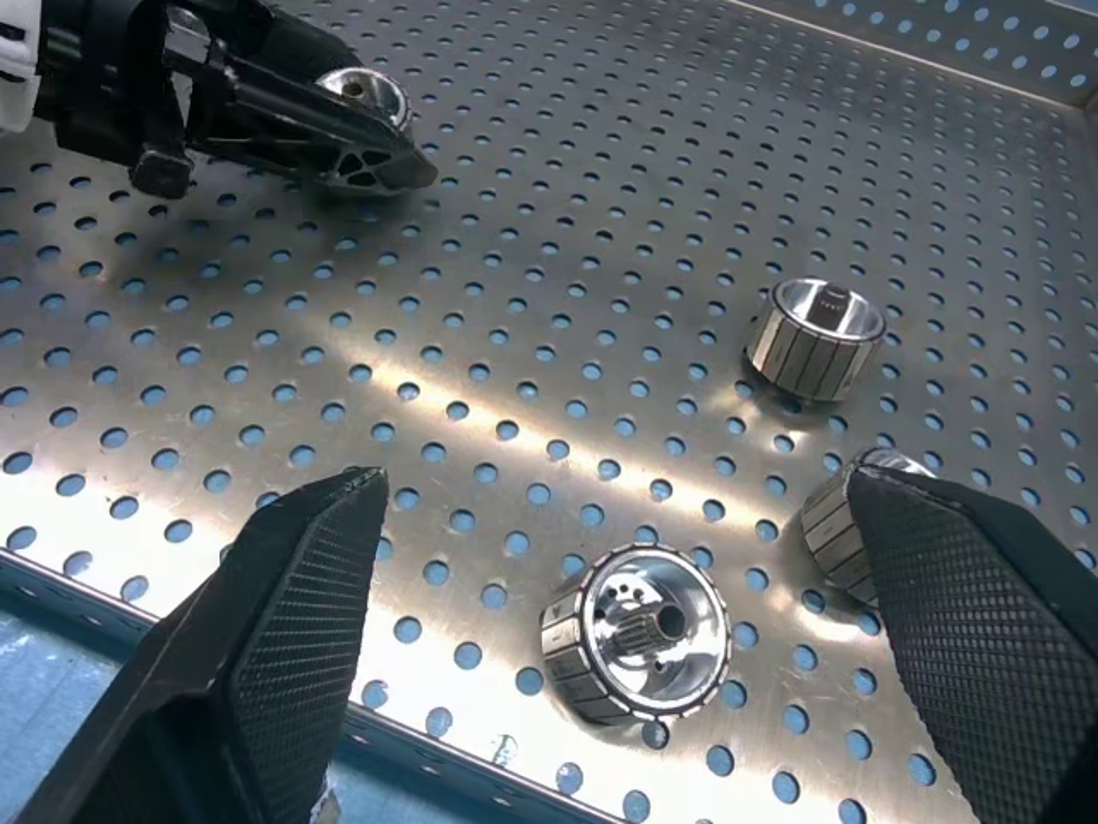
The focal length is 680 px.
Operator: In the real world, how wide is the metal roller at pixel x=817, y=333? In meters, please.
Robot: For the metal roller at pixel x=817, y=333, the width is 0.033 meters.
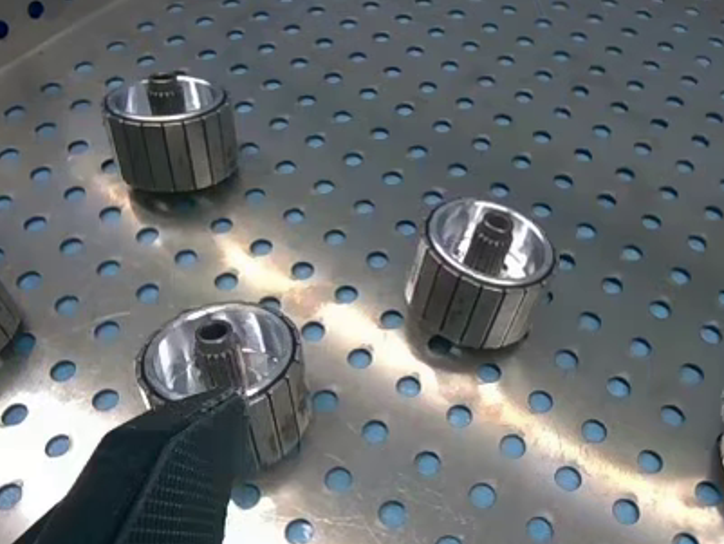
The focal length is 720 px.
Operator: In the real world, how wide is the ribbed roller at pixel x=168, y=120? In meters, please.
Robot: For the ribbed roller at pixel x=168, y=120, the width is 0.036 meters.
